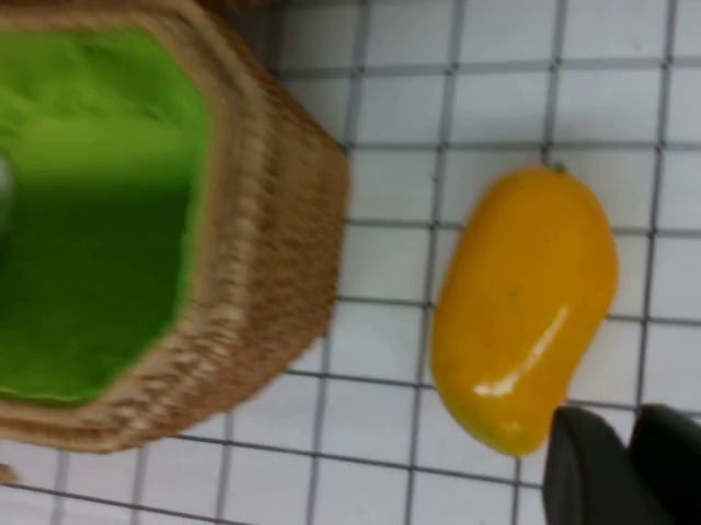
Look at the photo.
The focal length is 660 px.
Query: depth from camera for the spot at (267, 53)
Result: 380 mm.
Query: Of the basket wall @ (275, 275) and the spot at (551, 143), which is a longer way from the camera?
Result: The spot at (551, 143).
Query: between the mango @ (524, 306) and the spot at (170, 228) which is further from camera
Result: The spot at (170, 228).
